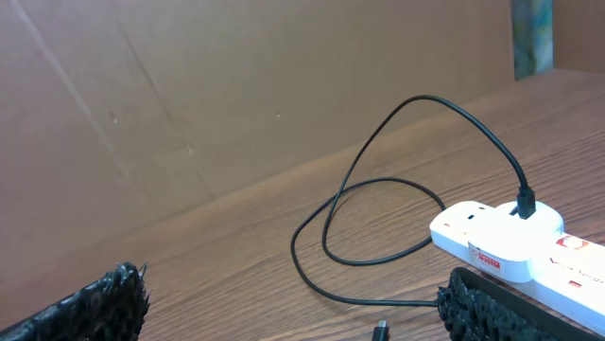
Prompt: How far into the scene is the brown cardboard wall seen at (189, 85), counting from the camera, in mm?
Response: 572 mm

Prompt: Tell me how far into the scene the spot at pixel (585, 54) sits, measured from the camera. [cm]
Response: 55.1 cm

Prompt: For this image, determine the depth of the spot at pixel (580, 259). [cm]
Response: 23.7 cm

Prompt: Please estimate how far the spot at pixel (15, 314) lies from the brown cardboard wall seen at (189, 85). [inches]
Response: 20.0 in

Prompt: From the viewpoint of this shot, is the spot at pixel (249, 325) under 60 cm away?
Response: yes

